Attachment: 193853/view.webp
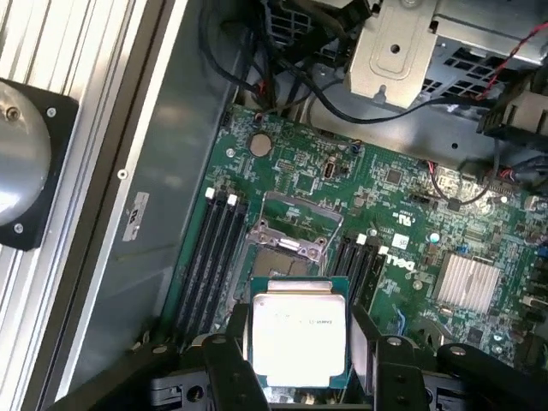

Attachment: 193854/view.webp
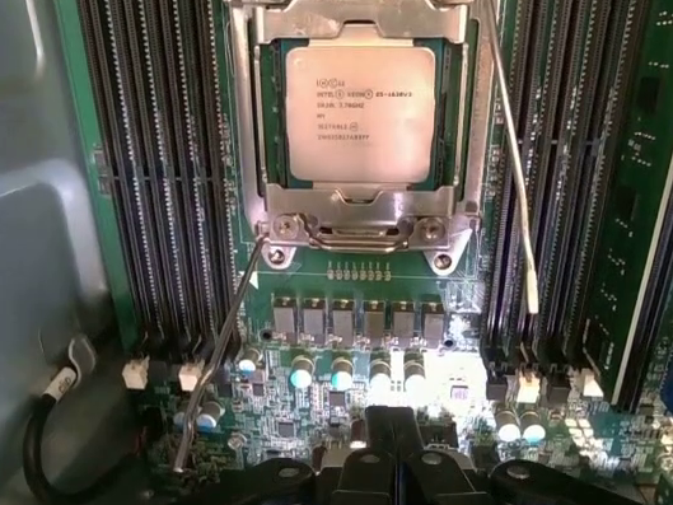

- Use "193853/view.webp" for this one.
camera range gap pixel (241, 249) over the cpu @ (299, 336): 17 cm
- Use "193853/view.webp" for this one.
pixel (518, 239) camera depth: 29 cm
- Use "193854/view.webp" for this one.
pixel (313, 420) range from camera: 20 cm
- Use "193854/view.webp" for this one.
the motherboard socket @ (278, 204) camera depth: 16 cm
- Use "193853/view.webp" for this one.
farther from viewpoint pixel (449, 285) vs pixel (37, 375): pixel (449, 285)
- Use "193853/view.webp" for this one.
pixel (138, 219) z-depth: 21 cm
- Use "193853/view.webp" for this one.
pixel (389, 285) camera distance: 30 cm
